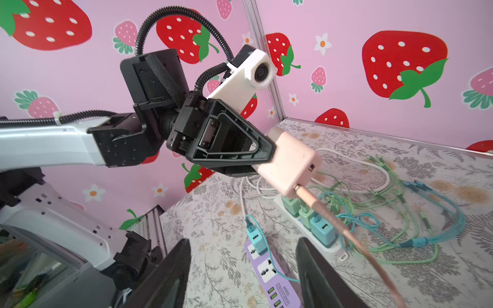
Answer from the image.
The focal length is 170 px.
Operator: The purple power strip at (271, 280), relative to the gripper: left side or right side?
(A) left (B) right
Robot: (B) right
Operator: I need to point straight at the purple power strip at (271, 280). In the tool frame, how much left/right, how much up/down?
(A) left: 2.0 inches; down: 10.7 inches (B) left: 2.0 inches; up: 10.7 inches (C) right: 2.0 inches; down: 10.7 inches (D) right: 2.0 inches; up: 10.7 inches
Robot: (C) right: 2.0 inches; down: 10.7 inches
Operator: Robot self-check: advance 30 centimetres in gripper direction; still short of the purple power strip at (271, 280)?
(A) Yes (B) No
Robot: (B) No
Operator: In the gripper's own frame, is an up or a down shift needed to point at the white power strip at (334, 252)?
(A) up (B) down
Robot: (B) down
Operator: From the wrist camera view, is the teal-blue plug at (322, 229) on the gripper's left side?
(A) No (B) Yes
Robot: (A) No
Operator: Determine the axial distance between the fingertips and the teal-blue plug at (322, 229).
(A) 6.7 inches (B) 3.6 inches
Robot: (A) 6.7 inches
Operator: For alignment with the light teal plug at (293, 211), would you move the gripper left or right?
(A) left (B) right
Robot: (B) right
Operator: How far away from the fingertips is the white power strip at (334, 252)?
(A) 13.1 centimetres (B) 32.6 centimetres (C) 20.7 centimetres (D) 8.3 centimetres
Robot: (B) 32.6 centimetres
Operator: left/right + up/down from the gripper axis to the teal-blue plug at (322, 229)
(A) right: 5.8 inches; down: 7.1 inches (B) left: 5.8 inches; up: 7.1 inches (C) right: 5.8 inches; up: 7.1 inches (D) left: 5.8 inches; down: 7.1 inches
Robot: (A) right: 5.8 inches; down: 7.1 inches
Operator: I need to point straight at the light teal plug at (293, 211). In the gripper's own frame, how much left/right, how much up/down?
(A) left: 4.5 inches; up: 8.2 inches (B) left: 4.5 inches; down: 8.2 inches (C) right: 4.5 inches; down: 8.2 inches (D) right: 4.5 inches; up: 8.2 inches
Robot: (C) right: 4.5 inches; down: 8.2 inches
